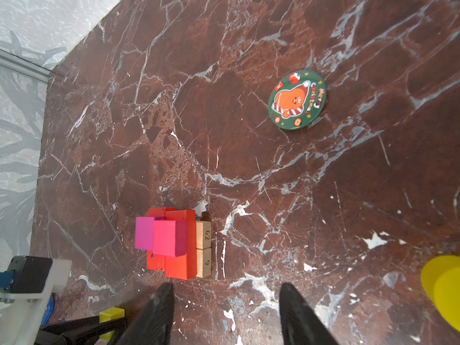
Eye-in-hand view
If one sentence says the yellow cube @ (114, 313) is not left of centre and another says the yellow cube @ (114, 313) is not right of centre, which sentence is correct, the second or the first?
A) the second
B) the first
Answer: A) the second
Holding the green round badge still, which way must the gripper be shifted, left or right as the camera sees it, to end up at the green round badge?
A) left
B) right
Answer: B) right
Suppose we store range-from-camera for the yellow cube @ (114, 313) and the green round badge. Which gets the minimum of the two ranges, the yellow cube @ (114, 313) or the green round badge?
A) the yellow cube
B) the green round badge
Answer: B) the green round badge
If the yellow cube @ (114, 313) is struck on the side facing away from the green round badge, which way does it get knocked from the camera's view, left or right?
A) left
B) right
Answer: B) right
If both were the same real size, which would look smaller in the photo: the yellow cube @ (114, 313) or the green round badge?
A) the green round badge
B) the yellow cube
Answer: B) the yellow cube
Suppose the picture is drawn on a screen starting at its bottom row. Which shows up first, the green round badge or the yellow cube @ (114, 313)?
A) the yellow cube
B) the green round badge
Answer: A) the yellow cube
